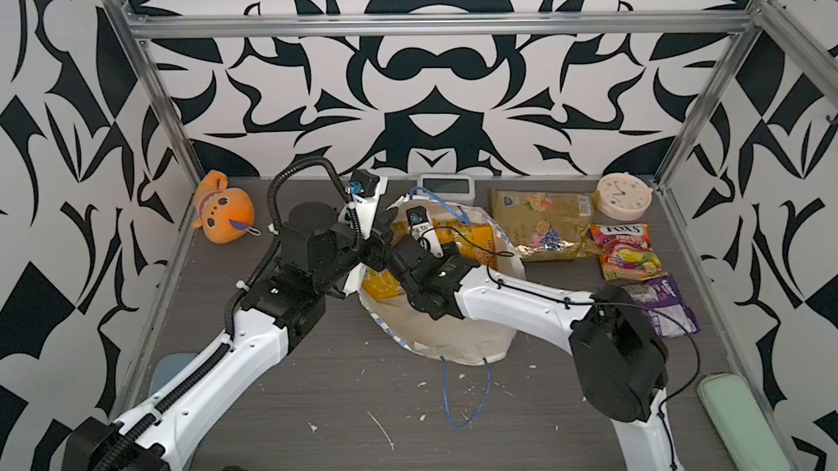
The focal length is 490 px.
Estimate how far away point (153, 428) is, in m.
0.429
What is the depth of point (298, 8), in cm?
94.2
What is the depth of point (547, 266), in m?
1.045
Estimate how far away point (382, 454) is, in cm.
83.6
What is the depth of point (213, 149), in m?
1.203
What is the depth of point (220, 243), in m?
1.074
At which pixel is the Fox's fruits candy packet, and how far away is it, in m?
(625, 252), 1.055 m
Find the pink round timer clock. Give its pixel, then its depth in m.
(623, 197), 1.167 m
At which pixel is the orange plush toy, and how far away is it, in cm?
(233, 213), 105.0 cm
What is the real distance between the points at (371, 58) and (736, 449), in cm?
97.5
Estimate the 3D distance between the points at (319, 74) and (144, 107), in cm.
38.4
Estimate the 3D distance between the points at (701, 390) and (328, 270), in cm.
70.9
